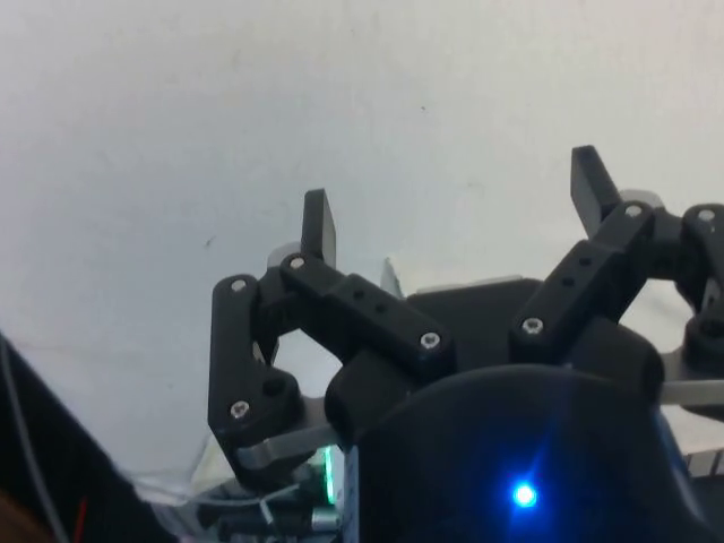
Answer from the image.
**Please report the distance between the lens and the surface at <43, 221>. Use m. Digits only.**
0.565

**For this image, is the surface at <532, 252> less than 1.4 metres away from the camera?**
yes

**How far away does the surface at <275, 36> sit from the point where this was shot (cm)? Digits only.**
46.4

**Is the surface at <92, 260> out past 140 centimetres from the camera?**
no

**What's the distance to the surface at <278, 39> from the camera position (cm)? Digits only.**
46.4

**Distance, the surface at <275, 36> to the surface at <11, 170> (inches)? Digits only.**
9.2

